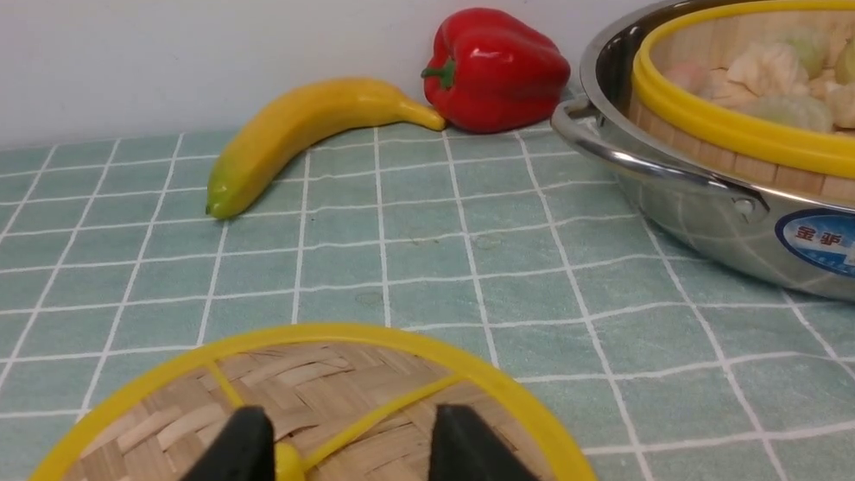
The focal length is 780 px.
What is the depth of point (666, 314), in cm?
36.8
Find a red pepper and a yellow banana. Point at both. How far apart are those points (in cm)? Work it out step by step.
Red pepper: pixel (491, 69), depth ~ 49.3 cm
Yellow banana: pixel (306, 135), depth ~ 52.6 cm
Gap in the image plane ~ 12.4 cm
Depth gap = 52.6 - 49.3 = 3.3 cm
Total distance = sqrt(gap in the image plane**2 + depth gap**2) = sqrt(12.4**2 + 3.3**2) = 12.8 cm
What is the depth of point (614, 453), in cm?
30.8
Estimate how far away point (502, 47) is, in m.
0.490
